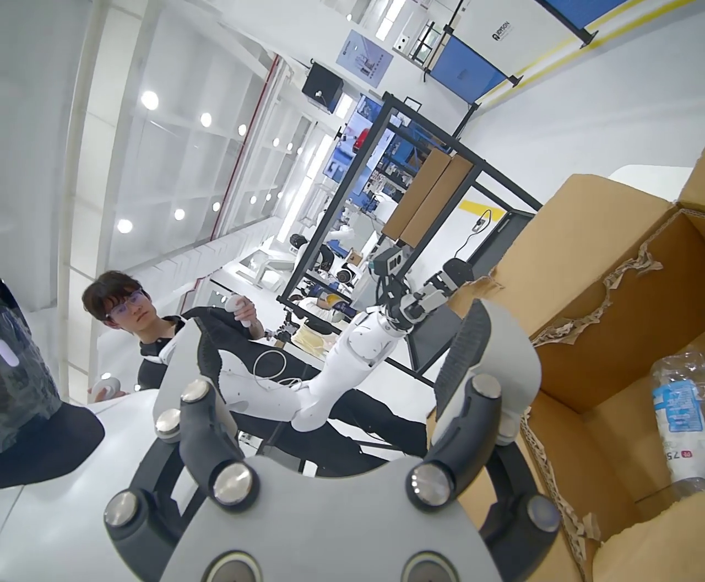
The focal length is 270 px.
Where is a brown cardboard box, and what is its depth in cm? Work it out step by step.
Pixel: (437, 162)
Opposite edges: (389, 237), (443, 152)
Span in the image = √((443 − 389)² + (237 − 152)²) = 101 px
True span ≈ 29.9 cm
Distance = focal length × true span ÷ span in the image = 270 × 29.9 ÷ 101 = 79.9 cm
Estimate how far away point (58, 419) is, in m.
0.323
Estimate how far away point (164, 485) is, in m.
0.069
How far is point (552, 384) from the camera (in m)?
0.320
